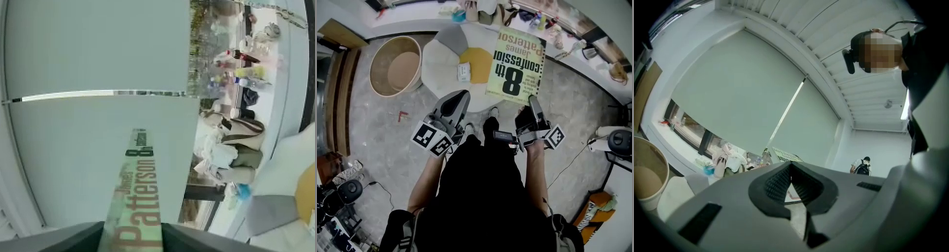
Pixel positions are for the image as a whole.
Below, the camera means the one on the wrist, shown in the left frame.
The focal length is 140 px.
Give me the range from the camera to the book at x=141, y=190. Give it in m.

0.11 metres

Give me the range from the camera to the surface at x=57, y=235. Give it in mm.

57 millimetres

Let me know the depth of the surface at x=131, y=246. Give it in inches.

3 inches

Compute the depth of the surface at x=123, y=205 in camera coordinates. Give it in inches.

4 inches

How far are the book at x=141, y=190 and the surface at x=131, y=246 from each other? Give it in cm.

5 centimetres

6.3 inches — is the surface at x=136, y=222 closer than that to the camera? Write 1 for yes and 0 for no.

1

